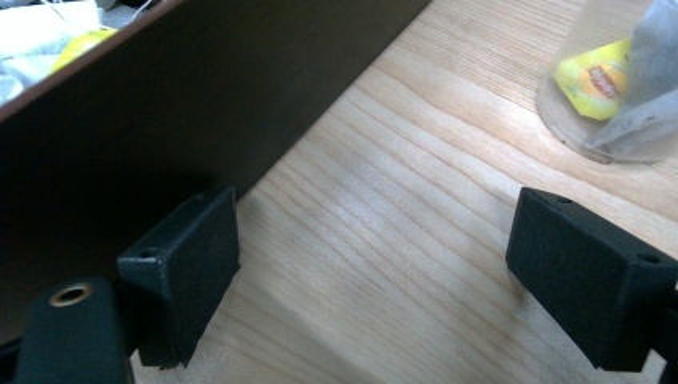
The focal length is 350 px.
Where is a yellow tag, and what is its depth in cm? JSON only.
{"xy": [589, 76], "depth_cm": 10.2}
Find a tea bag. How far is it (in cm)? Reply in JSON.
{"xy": [638, 132], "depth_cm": 10.3}
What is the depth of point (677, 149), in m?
0.10
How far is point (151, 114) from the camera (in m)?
0.06
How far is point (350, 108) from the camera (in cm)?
12.7
